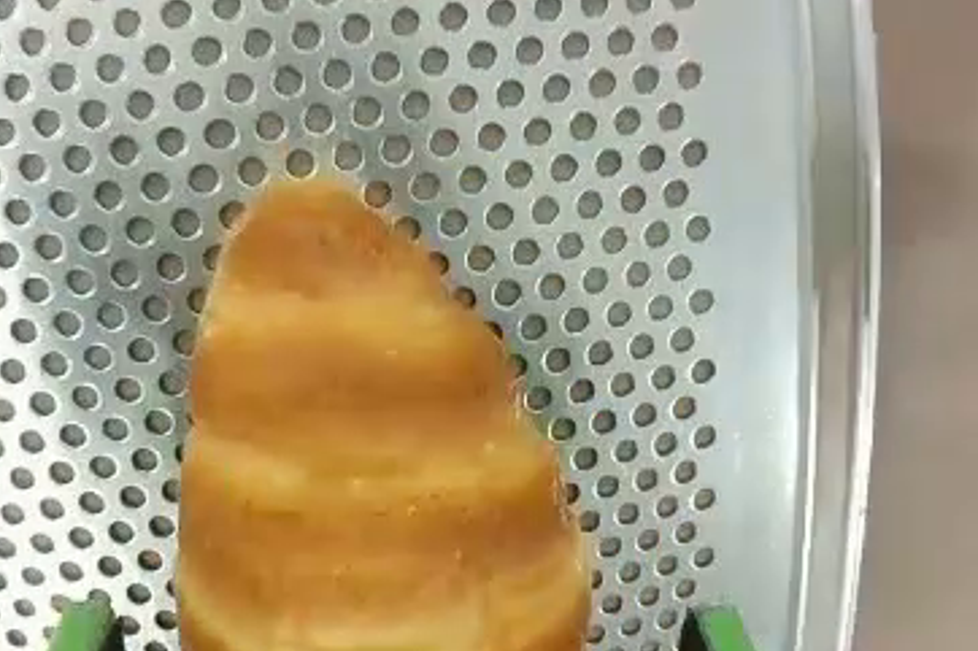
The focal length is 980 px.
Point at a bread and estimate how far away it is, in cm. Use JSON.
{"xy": [382, 582], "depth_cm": 13.5}
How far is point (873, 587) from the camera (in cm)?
20.2
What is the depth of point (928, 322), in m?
0.18
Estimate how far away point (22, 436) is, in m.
0.17
